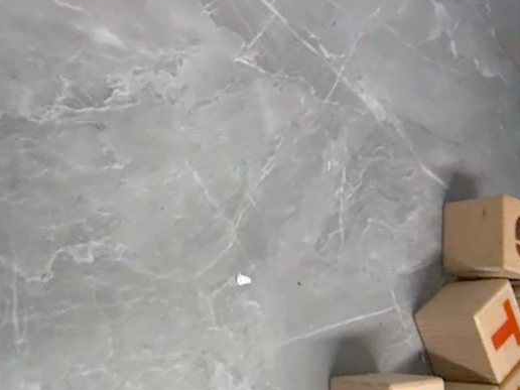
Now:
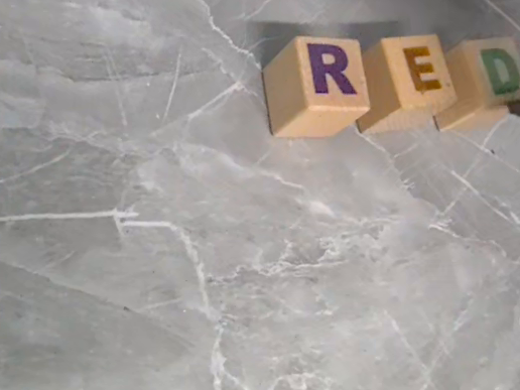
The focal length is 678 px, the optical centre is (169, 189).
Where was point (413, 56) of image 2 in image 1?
out of view
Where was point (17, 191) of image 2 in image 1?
out of view
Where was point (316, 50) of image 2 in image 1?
out of view
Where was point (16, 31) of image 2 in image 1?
out of view
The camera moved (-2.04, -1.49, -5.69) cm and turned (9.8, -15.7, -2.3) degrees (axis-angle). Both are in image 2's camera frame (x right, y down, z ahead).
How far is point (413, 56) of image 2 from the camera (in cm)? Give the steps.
Same point in image 1: out of view, so can't triangulate
Estimated depth: about 28.1 cm
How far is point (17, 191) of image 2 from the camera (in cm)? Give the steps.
Same point in image 1: out of view, so can't triangulate
Estimated depth: about 24.3 cm
